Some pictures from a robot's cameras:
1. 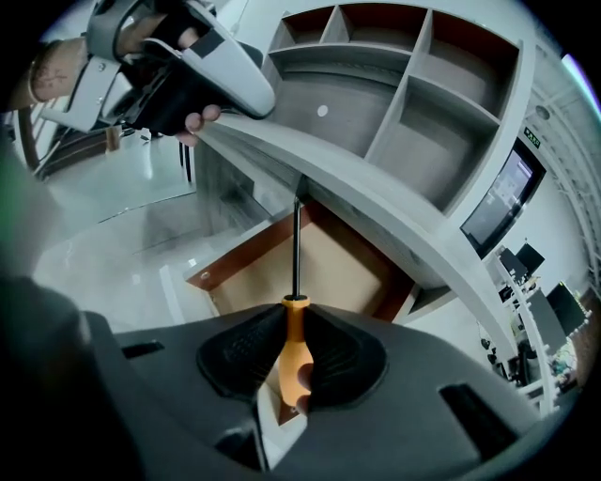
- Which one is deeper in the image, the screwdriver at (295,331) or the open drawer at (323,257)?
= open drawer
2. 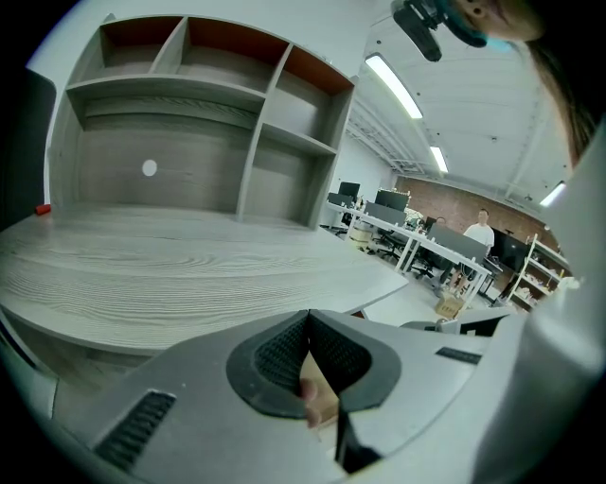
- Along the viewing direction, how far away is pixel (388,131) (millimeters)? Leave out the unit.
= 2488
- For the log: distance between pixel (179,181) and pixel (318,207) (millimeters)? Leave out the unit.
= 465
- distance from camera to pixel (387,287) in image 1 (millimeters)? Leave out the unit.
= 193
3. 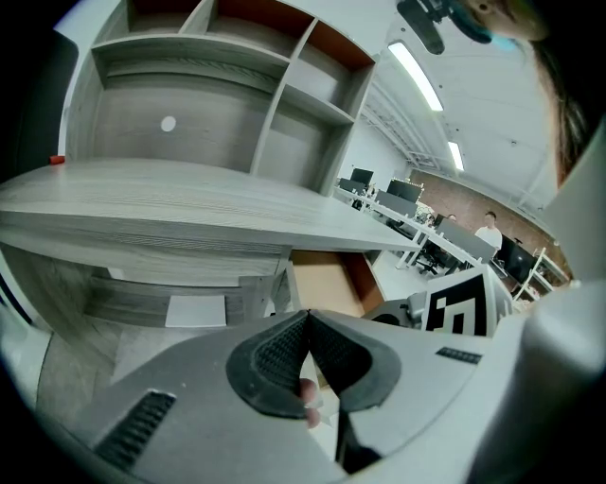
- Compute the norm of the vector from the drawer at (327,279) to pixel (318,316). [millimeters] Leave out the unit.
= 197
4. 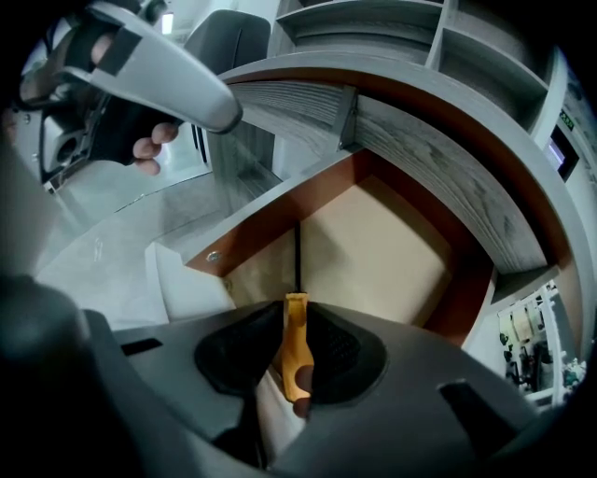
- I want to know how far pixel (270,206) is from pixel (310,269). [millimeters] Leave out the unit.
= 72
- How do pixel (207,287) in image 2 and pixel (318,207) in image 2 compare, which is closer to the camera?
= pixel (207,287) in image 2
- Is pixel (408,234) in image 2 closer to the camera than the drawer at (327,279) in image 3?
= no
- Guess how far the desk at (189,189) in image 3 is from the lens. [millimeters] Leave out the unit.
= 127
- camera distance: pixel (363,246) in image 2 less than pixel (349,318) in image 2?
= no
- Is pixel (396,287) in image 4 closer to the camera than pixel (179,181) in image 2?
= yes
